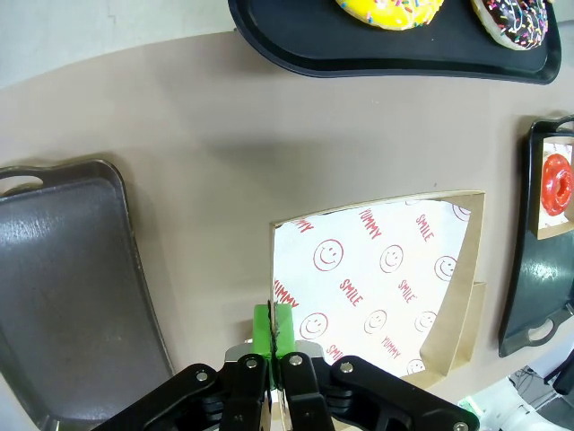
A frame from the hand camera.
Please give distance of the spot at (477,165) from the box at (386,278). I need it in mm. No need to be exact. Spell it out.
two hundred sixty-seven millimetres
Give me the direct distance from the spot at (231,417) to the spot at (112,243). I need it in mm. No need to be exact. Spell it out.
two hundred seventy-eight millimetres
How far away does the spot at (439,136) sit from the point where this was shot? I need it in mm. No need to be exact. Spell it out.
three hundred forty millimetres
